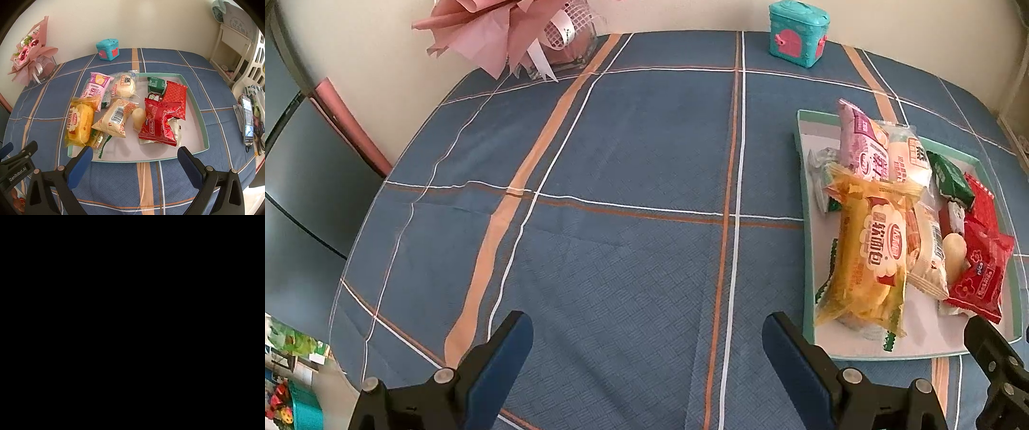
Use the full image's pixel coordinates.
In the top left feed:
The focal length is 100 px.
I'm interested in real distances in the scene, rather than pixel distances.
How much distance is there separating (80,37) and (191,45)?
1.975 ft

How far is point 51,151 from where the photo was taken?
0.193 metres

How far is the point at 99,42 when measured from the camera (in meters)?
0.332

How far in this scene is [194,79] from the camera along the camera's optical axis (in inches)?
12.11

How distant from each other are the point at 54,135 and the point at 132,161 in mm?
225

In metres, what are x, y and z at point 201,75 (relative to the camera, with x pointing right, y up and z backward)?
(0.270, 0.162, -0.322)

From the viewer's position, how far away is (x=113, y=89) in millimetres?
231

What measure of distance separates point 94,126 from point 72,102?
0.215ft

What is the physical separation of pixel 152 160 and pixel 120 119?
9.8 centimetres

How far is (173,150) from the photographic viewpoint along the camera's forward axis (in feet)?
0.635

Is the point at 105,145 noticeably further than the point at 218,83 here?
No

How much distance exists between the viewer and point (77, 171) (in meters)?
0.066

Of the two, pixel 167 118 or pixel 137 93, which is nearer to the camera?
pixel 167 118

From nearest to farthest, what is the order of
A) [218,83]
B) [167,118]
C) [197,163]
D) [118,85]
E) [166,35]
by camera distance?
[197,163]
[167,118]
[118,85]
[218,83]
[166,35]

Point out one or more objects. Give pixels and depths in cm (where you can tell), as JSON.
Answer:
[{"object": "yellow cake pack", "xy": [79, 124], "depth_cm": 15.0}, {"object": "pink pack", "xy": [96, 89], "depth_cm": 20.5}, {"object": "green pack", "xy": [156, 84], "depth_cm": 23.5}, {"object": "barcode", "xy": [114, 119], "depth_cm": 17.6}, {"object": "phone", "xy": [247, 119]}, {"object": "shallow teal-rimmed tray", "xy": [203, 122], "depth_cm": 19.2}]

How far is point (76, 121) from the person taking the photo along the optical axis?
15.0 centimetres

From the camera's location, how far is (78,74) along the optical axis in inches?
13.58

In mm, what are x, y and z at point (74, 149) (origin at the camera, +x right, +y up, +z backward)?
(-133, -75, -191)
